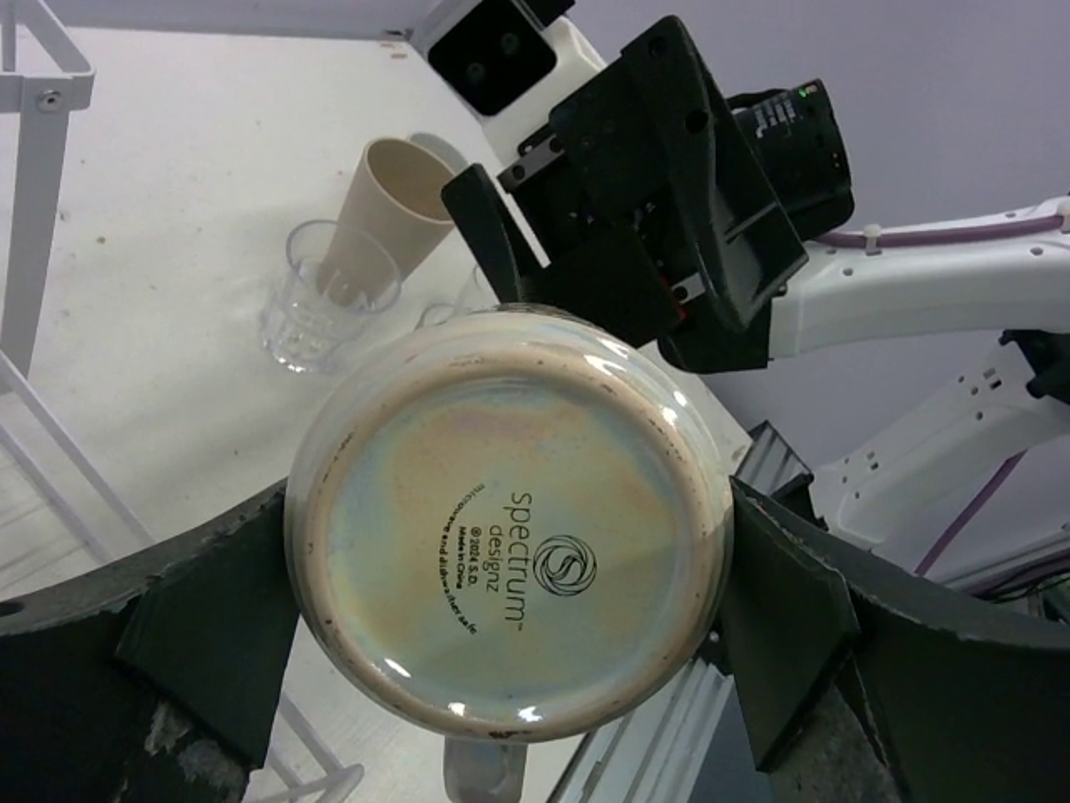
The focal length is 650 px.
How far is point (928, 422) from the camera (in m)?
0.47
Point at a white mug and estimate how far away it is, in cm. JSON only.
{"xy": [510, 497], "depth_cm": 11.5}
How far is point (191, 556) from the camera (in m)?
0.09
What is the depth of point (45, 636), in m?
0.06
